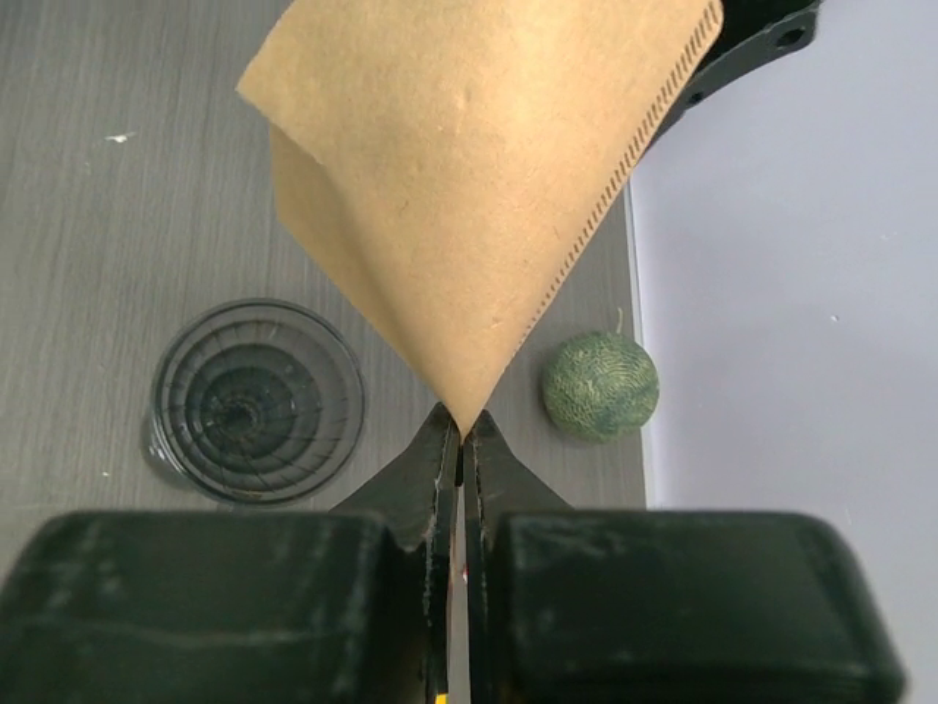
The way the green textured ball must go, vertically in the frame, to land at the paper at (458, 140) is up.
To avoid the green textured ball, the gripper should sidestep left.
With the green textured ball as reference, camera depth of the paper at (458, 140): closer.
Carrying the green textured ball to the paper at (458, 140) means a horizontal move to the left in the frame.
